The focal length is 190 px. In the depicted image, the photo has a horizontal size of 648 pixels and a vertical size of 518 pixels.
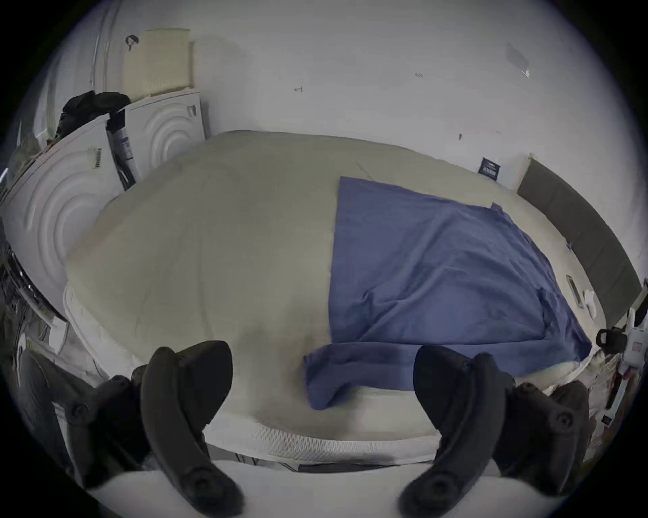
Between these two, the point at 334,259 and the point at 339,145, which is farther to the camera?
the point at 339,145

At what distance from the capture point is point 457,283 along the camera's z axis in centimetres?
24.3

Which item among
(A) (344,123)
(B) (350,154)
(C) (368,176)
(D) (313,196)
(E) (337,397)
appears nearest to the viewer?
(E) (337,397)

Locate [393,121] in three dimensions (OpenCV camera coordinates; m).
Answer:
(0.383, -0.774, 0.843)

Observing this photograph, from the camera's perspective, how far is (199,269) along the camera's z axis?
0.230m

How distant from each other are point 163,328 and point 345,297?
0.226 metres

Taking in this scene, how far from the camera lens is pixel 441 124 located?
78.6 cm

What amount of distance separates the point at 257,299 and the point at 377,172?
18.87 inches

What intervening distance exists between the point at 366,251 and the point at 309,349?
15.9 centimetres

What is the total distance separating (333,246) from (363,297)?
0.091 m

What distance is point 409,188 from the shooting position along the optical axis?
455 millimetres

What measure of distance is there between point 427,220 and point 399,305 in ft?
0.738

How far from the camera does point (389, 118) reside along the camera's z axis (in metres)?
0.838

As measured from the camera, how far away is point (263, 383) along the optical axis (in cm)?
14.9

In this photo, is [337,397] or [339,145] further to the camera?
[339,145]

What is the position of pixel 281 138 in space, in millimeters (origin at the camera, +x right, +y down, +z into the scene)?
(-196, -556, 753)

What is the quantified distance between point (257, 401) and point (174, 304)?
15.6 cm

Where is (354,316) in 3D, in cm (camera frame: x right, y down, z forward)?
(3.4, 6.3, 20.6)

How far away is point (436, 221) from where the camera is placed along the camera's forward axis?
1.120 ft

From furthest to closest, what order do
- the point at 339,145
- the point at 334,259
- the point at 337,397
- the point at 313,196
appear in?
the point at 339,145, the point at 313,196, the point at 334,259, the point at 337,397

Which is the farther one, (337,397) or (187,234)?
(187,234)

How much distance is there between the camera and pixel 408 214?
354 mm

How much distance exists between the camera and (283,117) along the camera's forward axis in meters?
0.903
